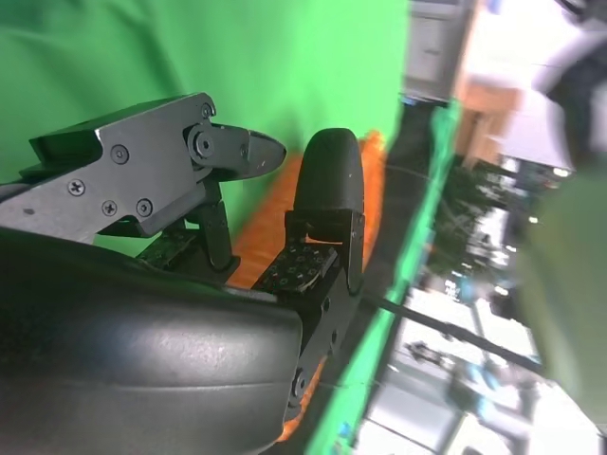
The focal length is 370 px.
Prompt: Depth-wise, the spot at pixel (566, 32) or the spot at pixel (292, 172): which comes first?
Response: the spot at pixel (292, 172)

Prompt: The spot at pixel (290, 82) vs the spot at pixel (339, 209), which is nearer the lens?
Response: the spot at pixel (339, 209)

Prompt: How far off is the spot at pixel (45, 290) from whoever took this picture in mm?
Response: 60 millimeters

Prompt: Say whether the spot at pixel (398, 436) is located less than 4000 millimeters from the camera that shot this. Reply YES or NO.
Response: YES

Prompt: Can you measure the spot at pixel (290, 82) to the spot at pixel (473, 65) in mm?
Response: 2366 millimeters

